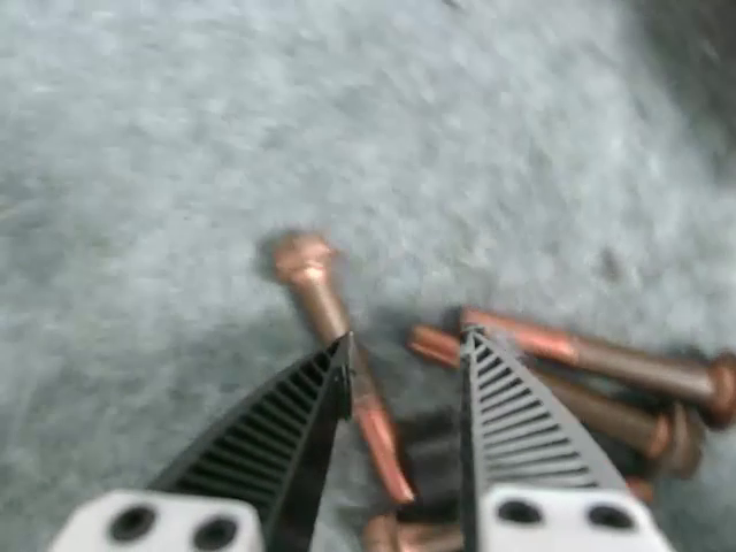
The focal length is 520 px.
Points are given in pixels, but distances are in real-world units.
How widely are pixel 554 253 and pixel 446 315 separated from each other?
3.3 centimetres

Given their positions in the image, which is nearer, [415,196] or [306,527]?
[306,527]

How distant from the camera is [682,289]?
0.136 meters

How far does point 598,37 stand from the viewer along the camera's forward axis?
0.468ft

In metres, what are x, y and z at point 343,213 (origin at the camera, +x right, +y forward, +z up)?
(-0.007, 0.145, 0.018)

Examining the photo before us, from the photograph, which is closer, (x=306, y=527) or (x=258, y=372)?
(x=306, y=527)

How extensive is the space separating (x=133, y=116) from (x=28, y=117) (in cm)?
3.3

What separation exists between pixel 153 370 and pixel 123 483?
0.032 meters

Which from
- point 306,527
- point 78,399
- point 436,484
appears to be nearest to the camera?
point 306,527

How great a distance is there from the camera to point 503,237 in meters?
0.141

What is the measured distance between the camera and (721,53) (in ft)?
0.458

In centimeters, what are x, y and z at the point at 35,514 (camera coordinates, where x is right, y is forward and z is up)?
(-9.4, 14.6, -6.7)

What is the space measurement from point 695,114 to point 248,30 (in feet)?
0.414

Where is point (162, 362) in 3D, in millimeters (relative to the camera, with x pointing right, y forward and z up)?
(-58, 147, -24)

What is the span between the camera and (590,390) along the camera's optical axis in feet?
0.433

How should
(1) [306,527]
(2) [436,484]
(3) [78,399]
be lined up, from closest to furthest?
(1) [306,527] < (2) [436,484] < (3) [78,399]

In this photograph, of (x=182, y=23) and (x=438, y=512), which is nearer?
(x=438, y=512)

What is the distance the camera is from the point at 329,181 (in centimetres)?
14.6

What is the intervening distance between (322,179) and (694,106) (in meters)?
0.102

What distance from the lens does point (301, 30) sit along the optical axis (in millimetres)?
150

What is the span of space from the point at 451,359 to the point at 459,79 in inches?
3.04

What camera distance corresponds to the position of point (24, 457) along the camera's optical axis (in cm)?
14.8

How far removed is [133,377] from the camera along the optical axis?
14.7 cm
